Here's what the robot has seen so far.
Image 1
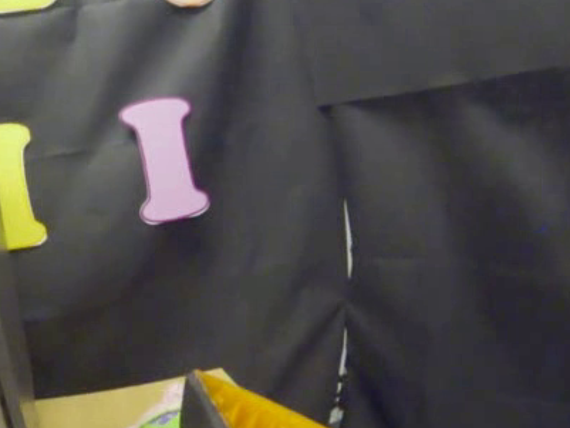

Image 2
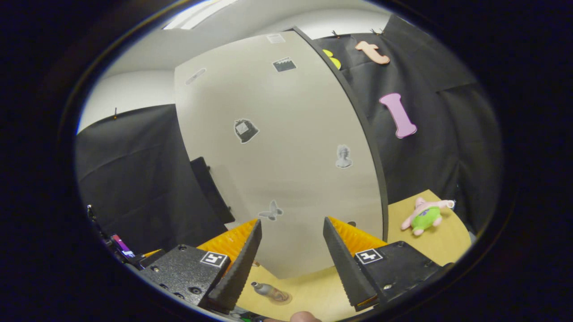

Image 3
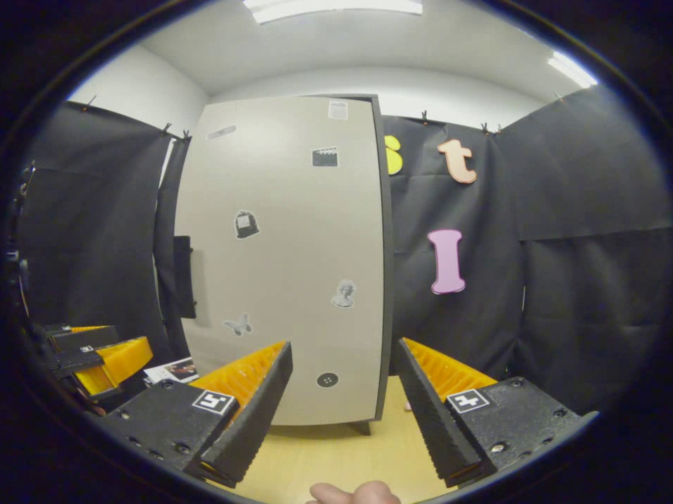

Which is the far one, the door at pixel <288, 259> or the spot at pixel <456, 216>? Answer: spot at pixel <456, 216>
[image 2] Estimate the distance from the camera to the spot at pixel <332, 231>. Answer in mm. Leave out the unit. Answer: 109
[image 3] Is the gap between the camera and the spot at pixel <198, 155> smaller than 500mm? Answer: Yes
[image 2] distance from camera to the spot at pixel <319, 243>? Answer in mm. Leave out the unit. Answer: 221
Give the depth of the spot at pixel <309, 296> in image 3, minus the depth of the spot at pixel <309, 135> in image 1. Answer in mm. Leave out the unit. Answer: -673
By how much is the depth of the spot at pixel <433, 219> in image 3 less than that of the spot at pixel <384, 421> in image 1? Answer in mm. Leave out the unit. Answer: 149
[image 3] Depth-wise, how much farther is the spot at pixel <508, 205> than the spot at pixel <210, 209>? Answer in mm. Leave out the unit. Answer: 465
